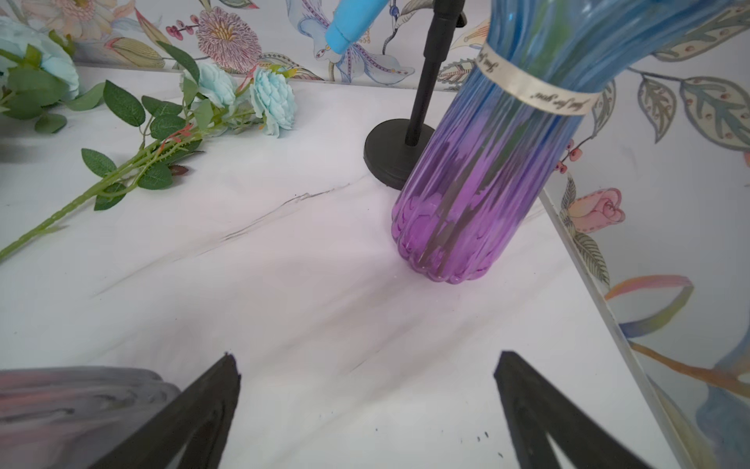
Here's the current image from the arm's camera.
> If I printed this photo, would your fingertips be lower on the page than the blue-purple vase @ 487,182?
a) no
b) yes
b)
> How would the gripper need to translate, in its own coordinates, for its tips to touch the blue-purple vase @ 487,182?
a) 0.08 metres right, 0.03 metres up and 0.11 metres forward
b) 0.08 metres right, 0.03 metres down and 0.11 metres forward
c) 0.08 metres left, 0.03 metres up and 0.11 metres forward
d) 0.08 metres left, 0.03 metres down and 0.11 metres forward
a)
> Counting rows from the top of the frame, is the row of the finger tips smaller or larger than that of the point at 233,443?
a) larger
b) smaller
b)
